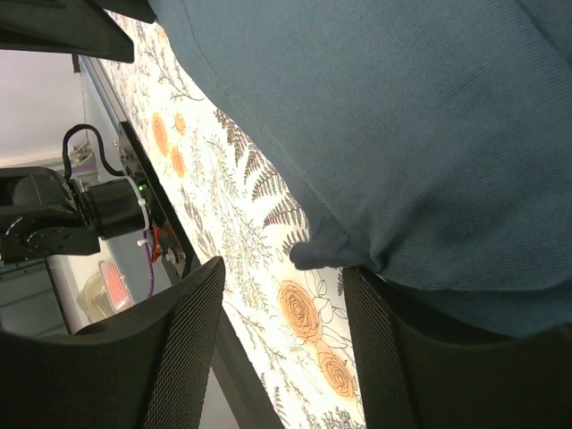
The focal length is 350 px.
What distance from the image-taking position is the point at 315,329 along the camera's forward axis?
0.667 feet

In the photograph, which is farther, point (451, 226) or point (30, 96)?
point (30, 96)

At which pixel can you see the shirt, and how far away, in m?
(326, 253), 0.134 m

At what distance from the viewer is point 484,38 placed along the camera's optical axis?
80 millimetres

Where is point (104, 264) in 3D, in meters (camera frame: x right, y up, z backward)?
(-0.948, -0.237, -1.814)

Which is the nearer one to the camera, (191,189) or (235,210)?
(235,210)

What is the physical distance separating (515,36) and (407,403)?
0.083 m

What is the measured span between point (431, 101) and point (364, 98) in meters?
0.022

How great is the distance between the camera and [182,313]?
0.095m

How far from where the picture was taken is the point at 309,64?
120 millimetres

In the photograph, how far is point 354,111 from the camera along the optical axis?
0.110 metres

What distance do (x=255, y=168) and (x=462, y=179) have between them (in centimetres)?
13.8

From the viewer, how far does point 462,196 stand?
86 millimetres

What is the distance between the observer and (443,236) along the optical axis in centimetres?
9.3

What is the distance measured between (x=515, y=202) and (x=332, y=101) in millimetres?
62

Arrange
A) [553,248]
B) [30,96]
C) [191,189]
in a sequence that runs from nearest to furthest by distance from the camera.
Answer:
[553,248]
[191,189]
[30,96]

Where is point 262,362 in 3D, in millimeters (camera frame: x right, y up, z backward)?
(-19, -115, -279)

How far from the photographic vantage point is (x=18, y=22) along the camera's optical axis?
0.164 metres
